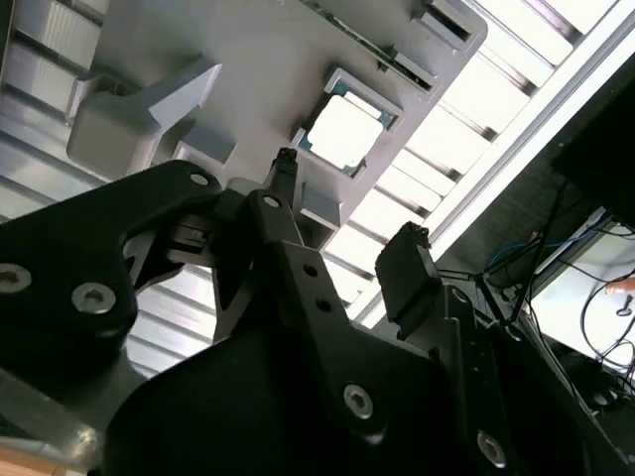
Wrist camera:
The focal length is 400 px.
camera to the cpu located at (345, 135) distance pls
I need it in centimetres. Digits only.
27.7

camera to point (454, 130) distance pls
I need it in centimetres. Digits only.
29.7

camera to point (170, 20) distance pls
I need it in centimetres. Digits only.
25.4

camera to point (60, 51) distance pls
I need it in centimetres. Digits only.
27.1

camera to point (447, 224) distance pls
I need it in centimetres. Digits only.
34.2

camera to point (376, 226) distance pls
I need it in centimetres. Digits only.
34.3

